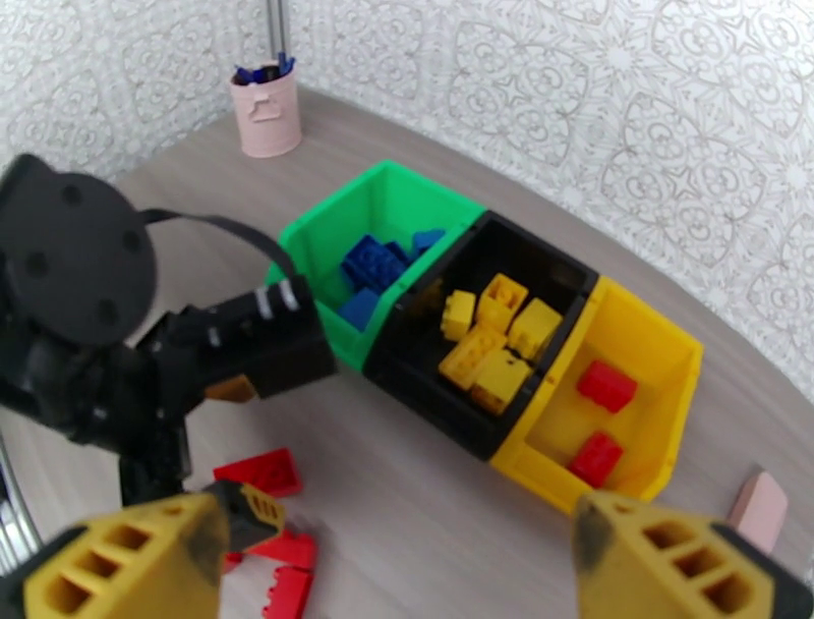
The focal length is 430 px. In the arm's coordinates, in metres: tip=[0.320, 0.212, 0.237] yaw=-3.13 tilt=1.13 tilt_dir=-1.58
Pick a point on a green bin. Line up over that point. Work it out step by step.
Green bin: at (391, 203)
Where the gripper would land: (399, 568)
Gap right in the picture ≈ -0.008 m
Gap up in the picture ≈ 0.346 m
Picture right, in the arm's axes = (cos(yaw), sin(yaw)) = (cos(-3.13), sin(-3.13)) = (-1.000, -0.012)
Picture up, in the arm's axes = (-sin(yaw), cos(yaw)) = (0.012, -1.000)
Move = gap right * picture right + gap up * picture up = -0.008 * (-1.000, -0.012) + 0.346 * (0.012, -1.000) = (0.012, -0.346) m
Goal = tip + move = (0.320, 0.212) + (0.012, -0.346) = (0.332, -0.134) m
Distance to move = sqrt(0.012^2 + (-0.346)^2) = 0.346 m
Lined up before moving (within 0.02 m)? 0.346 >= 0.02, so no
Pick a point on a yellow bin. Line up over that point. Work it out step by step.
Yellow bin: at (620, 332)
Where the gripper would land: (399, 568)
Gap right in the picture ≈ 0.202 m
Gap up in the picture ≈ 0.183 m
Picture right, in the arm's axes = (cos(yaw), sin(yaw)) = (cos(-3.13), sin(-3.13)) = (-1.000, -0.012)
Picture up, in the arm's axes = (-sin(yaw), cos(yaw)) = (0.012, -1.000)
Move = gap right * picture right + gap up * picture up = 0.202 * (-1.000, -0.012) + 0.183 * (0.012, -1.000) = (-0.200, -0.185) m
Goal = tip + move = (0.320, 0.212) + (-0.200, -0.185) = (0.120, 0.027) m
Distance to move = sqrt((-0.200)^2 + (-0.185)^2) = 0.272 m
Lined up before moving (within 0.02 m)? 0.272 >= 0.02, so no
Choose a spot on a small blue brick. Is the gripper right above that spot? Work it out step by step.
Small blue brick: at (360, 299)
Where the gripper would land: (399, 568)
Gap right in the picture ≈ -0.032 m
Gap up in the picture ≈ 0.218 m
Picture right, in the arm's axes = (cos(yaw), sin(yaw)) = (cos(-3.13), sin(-3.13)) = (-1.000, -0.012)
Picture up, in the arm's axes = (-sin(yaw), cos(yaw)) = (0.012, -1.000)
Move = gap right * picture right + gap up * picture up = -0.032 * (-1.000, -0.012) + 0.218 * (0.012, -1.000) = (0.035, -0.218) m
Goal = tip + move = (0.320, 0.212) + (0.035, -0.218) = (0.355, -0.006) m
Distance to move = sqrt(0.035^2 + (-0.218)^2) = 0.221 m
Lined up (within 0.02 m)? 0.221 >= 0.02, so no
